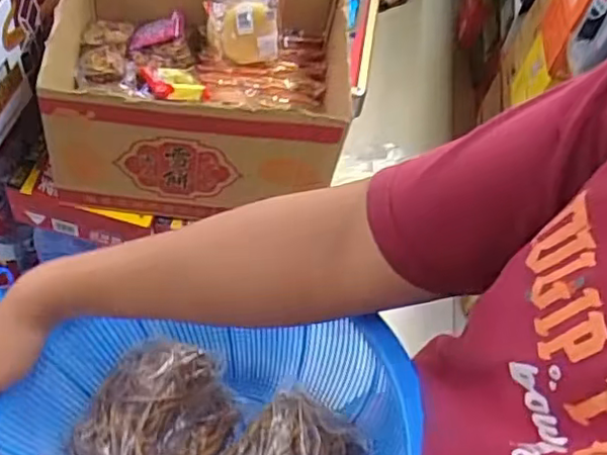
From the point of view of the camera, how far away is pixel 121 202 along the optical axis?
1.05 metres

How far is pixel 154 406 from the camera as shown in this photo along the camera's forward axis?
493 mm

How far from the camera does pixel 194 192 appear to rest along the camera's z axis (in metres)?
1.02

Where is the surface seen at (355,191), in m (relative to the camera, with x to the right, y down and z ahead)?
(0.030, -0.022, 0.432)

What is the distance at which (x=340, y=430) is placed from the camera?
501 mm

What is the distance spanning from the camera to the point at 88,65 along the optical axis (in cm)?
110.6

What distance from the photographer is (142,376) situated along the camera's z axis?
519mm

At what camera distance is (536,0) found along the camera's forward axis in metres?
1.96

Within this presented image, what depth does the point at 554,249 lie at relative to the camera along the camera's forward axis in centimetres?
31.4

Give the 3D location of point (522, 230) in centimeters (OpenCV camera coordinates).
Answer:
(10.8, 0.3, 35.2)

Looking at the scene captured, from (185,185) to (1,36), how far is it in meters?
0.38

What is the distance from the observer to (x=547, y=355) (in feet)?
0.96

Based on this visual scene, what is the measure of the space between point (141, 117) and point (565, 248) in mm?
704

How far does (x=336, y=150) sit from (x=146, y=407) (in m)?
0.56

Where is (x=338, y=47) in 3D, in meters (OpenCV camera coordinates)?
(0.051, -0.326, 1.212)
